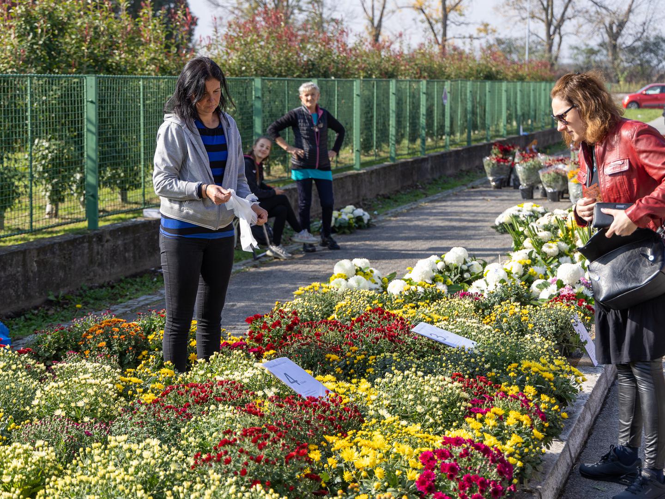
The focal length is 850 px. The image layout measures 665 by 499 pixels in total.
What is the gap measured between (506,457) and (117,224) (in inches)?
235

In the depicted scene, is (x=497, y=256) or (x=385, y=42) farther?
(x=385, y=42)

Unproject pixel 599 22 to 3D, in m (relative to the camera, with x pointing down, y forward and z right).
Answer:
(-15.19, 57.03, 17.91)

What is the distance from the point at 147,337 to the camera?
5.40 meters

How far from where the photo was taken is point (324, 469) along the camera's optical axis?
3178 mm

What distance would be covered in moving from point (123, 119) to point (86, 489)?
644 centimetres

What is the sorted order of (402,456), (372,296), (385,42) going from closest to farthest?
(402,456) < (372,296) < (385,42)

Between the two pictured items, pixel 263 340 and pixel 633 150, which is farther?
pixel 263 340

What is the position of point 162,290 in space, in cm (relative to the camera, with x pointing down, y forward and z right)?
(39, 798, -159)

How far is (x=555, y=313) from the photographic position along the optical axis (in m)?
5.28

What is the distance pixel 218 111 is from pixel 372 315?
65.5 inches

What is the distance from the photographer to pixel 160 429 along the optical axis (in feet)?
11.6

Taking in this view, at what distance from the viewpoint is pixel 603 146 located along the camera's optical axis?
11.2 feet

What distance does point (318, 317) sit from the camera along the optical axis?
5.80m

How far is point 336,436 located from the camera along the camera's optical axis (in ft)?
11.6

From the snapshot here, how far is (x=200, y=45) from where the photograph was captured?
1421 cm

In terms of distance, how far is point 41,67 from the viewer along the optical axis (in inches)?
365

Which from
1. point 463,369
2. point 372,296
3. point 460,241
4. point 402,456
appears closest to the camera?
point 402,456

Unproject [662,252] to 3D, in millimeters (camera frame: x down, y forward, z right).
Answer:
(12, 3329, 1292)

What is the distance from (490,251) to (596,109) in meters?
6.46

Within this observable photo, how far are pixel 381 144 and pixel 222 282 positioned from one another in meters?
11.7

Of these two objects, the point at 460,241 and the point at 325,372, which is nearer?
the point at 325,372

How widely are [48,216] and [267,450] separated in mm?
5477
